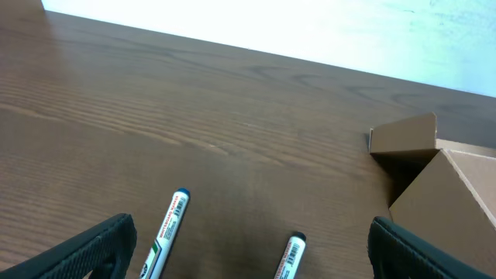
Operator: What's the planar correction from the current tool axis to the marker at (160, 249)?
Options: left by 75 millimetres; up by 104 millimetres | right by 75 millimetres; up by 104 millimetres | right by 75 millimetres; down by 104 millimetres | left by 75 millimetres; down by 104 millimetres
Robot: left by 75 millimetres; down by 104 millimetres
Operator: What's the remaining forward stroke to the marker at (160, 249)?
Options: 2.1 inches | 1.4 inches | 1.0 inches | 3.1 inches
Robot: 3.1 inches
